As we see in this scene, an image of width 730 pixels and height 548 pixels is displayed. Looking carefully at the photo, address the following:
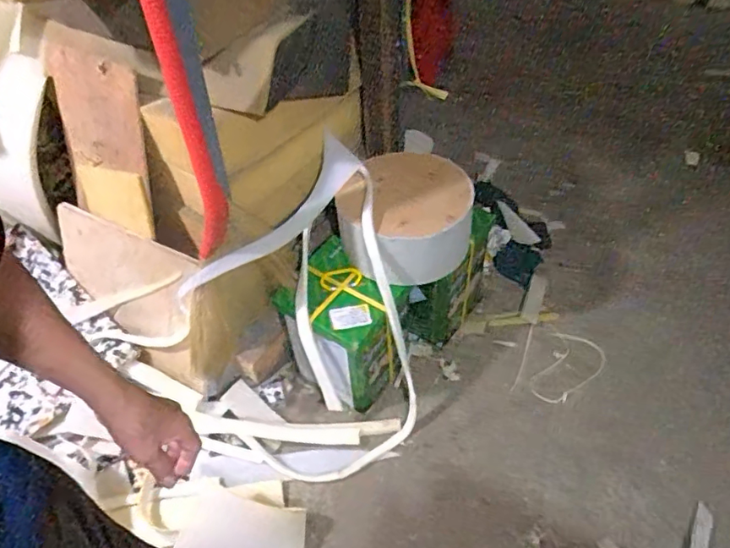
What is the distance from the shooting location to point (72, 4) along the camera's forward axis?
41.60 inches

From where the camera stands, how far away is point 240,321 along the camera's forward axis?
1.134m

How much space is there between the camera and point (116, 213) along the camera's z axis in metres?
1.179

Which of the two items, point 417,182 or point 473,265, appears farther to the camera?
point 473,265

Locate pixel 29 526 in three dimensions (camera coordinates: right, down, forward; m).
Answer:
(-0.275, 0.207, 0.436)

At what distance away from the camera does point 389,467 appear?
1.281 meters

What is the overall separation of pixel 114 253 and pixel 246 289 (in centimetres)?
34.6

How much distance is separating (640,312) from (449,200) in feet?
2.722

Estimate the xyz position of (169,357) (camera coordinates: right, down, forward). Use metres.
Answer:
(-0.471, 0.200, 1.280)

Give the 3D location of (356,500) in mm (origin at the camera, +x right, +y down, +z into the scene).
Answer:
(-19, 524, 1232)

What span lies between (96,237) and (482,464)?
1.052m

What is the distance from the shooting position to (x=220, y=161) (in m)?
0.962

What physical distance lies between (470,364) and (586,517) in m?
0.450

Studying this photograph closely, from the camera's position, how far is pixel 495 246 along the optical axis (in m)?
1.675

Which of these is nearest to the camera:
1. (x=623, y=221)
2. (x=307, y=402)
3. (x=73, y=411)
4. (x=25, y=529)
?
(x=25, y=529)

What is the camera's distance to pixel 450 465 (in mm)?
1289

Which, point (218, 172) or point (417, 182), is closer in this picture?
point (218, 172)

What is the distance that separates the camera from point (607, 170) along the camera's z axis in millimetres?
1770

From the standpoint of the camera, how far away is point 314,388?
1439 mm

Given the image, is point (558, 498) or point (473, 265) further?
point (473, 265)

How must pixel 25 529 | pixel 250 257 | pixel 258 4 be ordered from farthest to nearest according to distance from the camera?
pixel 250 257, pixel 258 4, pixel 25 529

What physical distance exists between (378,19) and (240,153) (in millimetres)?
402

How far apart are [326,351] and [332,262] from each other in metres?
0.219
